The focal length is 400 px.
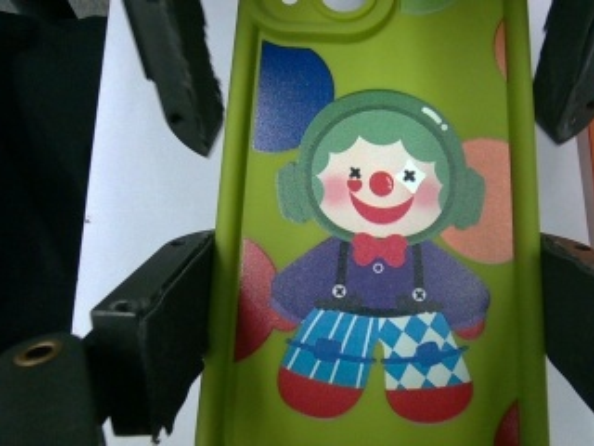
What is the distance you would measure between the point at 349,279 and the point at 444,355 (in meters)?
0.021

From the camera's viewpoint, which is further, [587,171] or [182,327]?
[587,171]

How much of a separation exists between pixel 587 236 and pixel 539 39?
9.6 centimetres

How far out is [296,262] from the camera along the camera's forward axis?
75 millimetres

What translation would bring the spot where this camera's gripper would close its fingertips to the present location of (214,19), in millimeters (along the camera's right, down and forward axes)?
(-58, -106, 85)

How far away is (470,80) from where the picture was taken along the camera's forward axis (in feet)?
0.255

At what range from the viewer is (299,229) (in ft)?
0.250

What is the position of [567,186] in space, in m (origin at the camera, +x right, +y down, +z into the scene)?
(0.119, -0.016, 0.168)

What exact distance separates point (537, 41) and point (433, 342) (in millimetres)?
179

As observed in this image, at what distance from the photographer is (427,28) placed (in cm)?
8.1

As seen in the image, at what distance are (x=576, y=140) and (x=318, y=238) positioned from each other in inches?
6.36

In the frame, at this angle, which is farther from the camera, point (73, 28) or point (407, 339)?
point (73, 28)

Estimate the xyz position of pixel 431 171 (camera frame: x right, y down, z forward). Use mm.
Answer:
(26, -10, 75)

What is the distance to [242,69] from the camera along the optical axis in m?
0.083

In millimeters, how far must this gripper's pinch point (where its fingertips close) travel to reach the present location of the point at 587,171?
127

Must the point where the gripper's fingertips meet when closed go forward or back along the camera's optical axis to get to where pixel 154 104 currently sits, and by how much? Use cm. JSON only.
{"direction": "forward", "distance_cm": 7.9}

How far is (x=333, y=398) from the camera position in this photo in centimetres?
7.0

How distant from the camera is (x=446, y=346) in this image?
6.9 centimetres

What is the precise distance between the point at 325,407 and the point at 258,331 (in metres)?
0.018

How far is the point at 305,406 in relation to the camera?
7.1cm

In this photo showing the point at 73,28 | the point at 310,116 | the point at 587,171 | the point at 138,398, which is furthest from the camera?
the point at 73,28

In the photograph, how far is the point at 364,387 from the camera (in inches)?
2.75

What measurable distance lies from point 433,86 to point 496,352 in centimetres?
5.2

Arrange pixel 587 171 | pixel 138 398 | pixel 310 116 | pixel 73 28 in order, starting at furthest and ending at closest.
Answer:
pixel 73 28, pixel 587 171, pixel 310 116, pixel 138 398

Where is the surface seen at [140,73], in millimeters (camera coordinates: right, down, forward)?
(-72, -70, 194)

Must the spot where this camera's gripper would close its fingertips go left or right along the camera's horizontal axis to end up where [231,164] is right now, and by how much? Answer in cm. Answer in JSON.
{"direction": "left", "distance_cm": 3.1}

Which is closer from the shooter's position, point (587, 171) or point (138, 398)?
point (138, 398)
